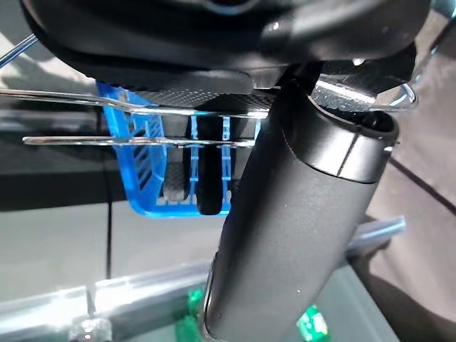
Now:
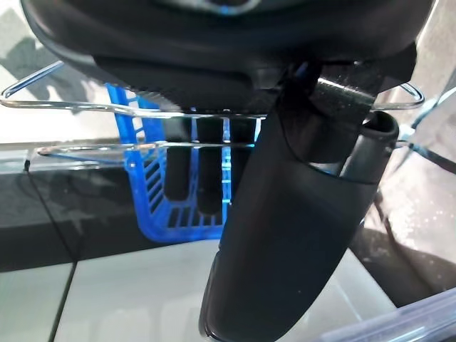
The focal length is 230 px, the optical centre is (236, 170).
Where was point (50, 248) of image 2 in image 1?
[96, 190]
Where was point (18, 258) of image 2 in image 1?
[68, 196]
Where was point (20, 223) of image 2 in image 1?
[78, 169]
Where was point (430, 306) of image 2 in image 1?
[357, 231]
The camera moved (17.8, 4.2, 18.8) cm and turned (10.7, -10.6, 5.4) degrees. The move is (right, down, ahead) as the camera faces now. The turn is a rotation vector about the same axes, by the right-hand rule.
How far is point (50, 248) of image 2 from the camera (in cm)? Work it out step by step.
Same point in image 1: (96, 190)
Lens distortion: small
Corrected for the turn = (96, 190) rotated by (-10.7, 10.6, -5.4) degrees = (149, 241)
Shift in x = 149 - 50 = 99 px
Pixels from centre = 149 - 236 = -87 px
Depth = (focal length * move right - pixels from centre * move ahead) / shift = (230 * 17.8 - (-87) * 18.8) / 99 = (4094 - (-1635.6)) / 99 = 5729.6 / 99 = 57.9 cm
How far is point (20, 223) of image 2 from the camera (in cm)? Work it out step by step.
Same point in image 1: (78, 169)
Lens distortion: small
Corrected for the turn = (78, 169) rotated by (-10.7, 10.6, -5.4) degrees = (134, 222)
Shift in x = 134 - 20 = 114 px
Pixels from centre = 134 - 236 = -102 px
Depth = (focal length * move right - pixels from centre * move ahead) / shift = (230 * 17.8 - (-102) * 18.8) / 114 = (4094 - (-1917.6)) / 114 = 6011.6 / 114 = 52.7 cm
